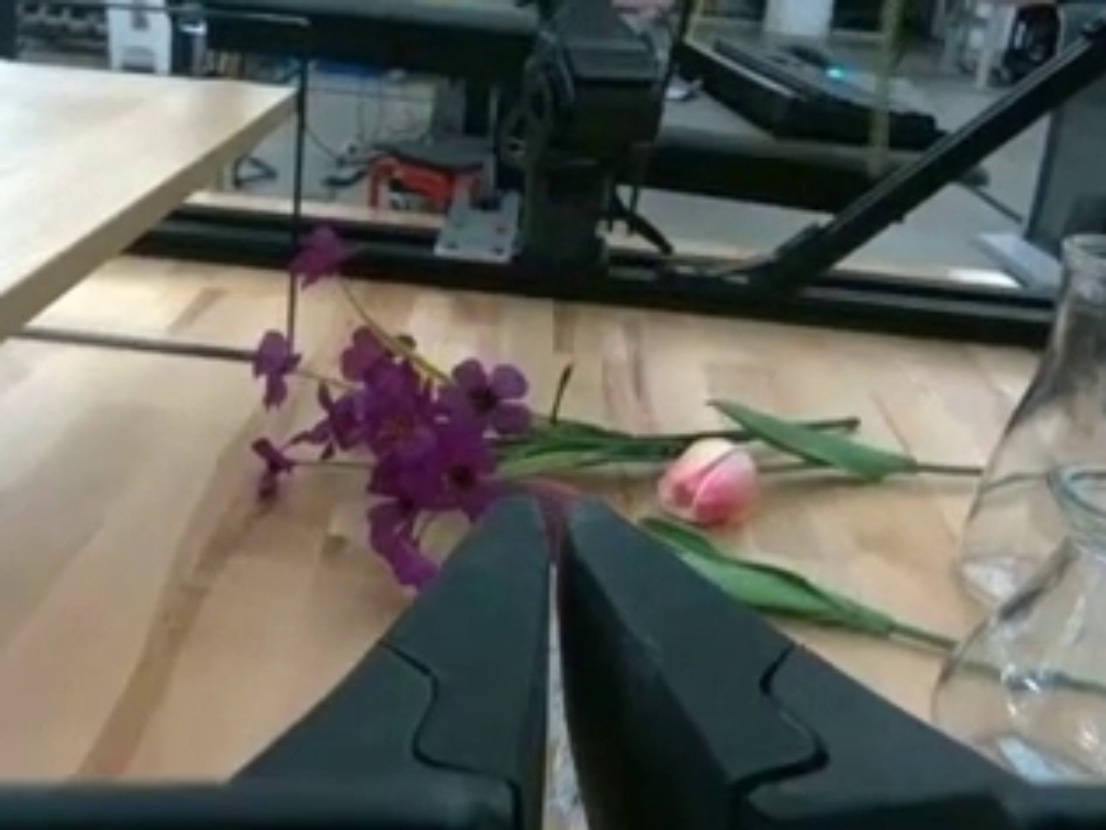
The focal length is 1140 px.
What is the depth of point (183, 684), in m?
0.37
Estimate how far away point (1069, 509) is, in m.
0.33
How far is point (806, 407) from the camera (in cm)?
61.4
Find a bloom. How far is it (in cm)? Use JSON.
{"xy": [288, 362], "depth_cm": 56.0}
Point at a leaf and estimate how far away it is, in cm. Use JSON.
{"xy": [817, 446], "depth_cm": 54.2}
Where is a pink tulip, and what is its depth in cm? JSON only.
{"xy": [708, 481], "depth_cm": 47.9}
